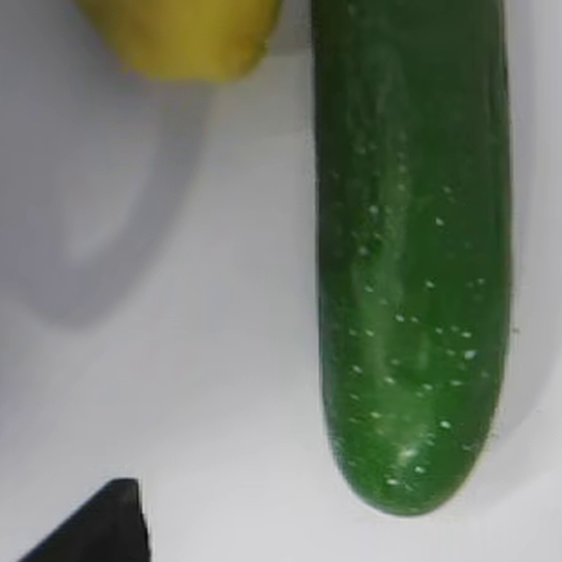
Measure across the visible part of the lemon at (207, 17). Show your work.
Actual size ≈ 4.2 cm
Opposite edges: (87, 17), (278, 17)
Size in pixels = 278 - 87 = 191 px
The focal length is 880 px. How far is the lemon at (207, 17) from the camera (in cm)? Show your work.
Depth = focal length × actual size / size in pixels = 880 × 4.2 / 191 = 19.4 cm
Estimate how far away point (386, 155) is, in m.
0.186
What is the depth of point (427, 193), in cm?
18.6
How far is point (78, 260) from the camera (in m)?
0.229
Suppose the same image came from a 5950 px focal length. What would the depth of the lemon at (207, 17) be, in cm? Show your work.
Depth = focal length × actual size / size in pixels = 5950 × 4.2 / 191 = 130.8 cm
